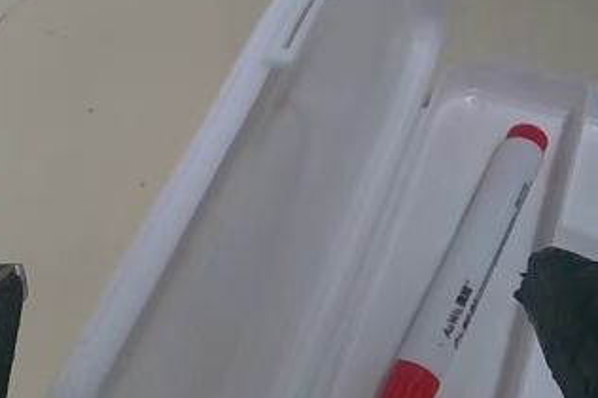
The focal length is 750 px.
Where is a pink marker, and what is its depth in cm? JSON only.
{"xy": [474, 253], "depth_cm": 22.2}
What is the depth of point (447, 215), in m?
0.234
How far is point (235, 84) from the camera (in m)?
0.136
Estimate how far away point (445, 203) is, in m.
0.237
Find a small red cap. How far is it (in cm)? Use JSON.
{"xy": [411, 389], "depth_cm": 19.8}
